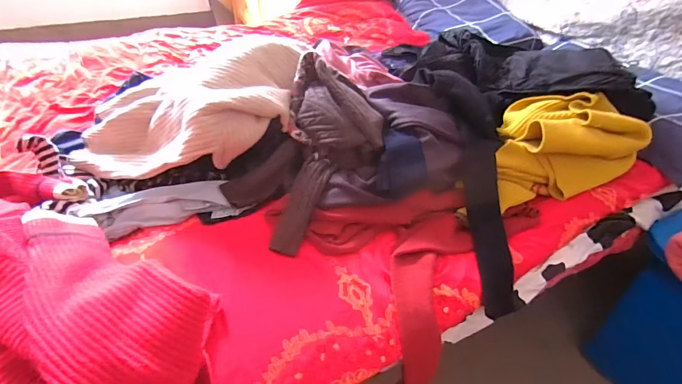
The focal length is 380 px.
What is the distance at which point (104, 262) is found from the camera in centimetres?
58.4

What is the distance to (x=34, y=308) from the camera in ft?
1.487

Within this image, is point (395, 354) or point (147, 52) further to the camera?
point (147, 52)

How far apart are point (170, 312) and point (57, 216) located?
0.350 metres

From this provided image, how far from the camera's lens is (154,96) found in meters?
0.801

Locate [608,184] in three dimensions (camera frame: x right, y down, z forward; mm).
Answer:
(546, -15, 764)

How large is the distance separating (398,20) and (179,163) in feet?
3.659

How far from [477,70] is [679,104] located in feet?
1.715

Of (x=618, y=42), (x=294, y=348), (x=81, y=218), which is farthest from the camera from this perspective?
(x=618, y=42)

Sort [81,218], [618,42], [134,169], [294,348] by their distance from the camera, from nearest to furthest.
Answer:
[294,348] → [81,218] → [134,169] → [618,42]

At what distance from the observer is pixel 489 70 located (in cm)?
96.4

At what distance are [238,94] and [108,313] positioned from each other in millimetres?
424

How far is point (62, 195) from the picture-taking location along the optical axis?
695mm

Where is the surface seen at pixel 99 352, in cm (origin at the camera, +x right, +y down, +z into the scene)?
(-26.6, 17.7, 41.4)

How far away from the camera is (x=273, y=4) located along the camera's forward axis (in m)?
1.788

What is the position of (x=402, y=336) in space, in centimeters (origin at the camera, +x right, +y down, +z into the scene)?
(9.4, 22.0, 57.0)

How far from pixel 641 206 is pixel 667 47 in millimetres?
565

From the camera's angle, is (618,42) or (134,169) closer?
(134,169)

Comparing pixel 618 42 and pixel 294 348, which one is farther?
pixel 618 42

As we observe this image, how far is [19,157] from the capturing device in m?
0.856

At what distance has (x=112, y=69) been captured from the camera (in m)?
1.124

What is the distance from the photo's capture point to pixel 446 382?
44.33 inches

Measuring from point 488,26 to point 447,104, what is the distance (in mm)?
725
